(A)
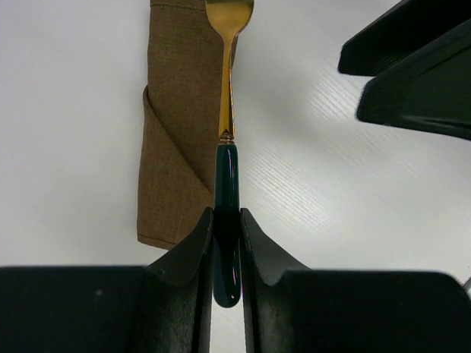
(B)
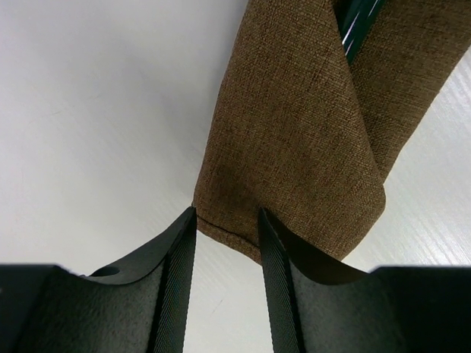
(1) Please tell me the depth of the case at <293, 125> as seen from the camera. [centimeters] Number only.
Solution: 12.3
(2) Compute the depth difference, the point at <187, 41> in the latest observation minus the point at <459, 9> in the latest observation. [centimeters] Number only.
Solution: 3.7
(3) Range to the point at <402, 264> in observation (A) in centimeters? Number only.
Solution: 33.6
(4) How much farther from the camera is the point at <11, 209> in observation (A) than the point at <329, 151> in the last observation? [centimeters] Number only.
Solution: 21.0
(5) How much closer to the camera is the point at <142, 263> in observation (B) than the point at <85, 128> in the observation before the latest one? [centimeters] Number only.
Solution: 24.5
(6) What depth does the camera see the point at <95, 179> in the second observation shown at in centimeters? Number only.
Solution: 18.1
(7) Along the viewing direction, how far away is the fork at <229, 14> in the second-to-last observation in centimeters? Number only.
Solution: 14.2
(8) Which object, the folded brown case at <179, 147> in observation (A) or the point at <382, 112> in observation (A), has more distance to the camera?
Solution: folded brown case at <179, 147> in observation (A)
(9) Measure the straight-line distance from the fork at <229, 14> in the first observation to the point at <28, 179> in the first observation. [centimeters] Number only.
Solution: 30.8
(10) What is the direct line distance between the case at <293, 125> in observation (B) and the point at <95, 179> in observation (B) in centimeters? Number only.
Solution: 12.5
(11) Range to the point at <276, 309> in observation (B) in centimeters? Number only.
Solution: 9.8
